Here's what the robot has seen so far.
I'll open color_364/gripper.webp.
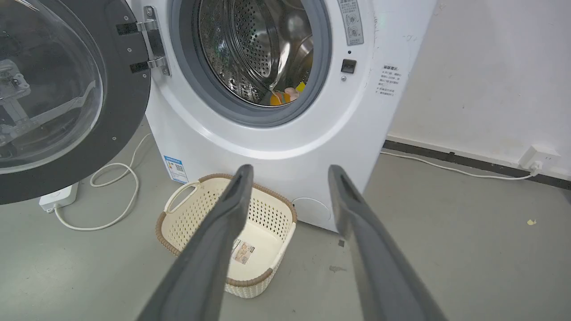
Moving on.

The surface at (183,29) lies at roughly 45.0 centimetres from the camera.
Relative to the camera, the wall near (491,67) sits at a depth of 71.7 centimetres.
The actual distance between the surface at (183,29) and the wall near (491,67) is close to 96.1 centimetres.
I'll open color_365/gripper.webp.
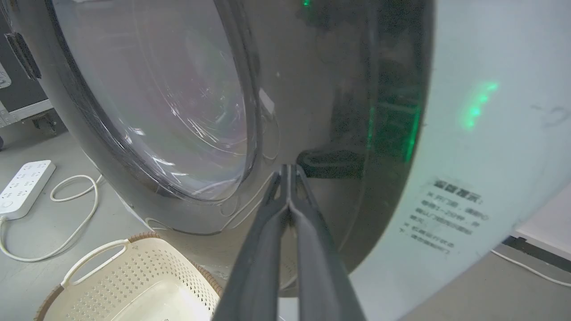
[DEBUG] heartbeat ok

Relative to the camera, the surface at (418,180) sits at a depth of 11.3 centimetres.
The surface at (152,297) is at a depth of 47.7 centimetres.
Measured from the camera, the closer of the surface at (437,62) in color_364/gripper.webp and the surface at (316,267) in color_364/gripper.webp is the surface at (316,267) in color_364/gripper.webp.
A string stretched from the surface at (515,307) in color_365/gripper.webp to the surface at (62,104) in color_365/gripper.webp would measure 102.5 centimetres.
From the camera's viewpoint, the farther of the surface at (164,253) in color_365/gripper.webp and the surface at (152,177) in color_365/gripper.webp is the surface at (164,253) in color_365/gripper.webp.
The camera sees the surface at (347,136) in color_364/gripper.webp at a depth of 43.9 centimetres.
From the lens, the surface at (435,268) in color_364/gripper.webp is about 59.8 centimetres away.
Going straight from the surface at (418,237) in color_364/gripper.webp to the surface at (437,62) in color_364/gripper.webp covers 61.0 centimetres.
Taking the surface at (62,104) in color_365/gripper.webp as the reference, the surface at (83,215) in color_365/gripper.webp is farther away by 34.8 centimetres.
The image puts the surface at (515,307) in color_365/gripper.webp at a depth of 50.8 centimetres.
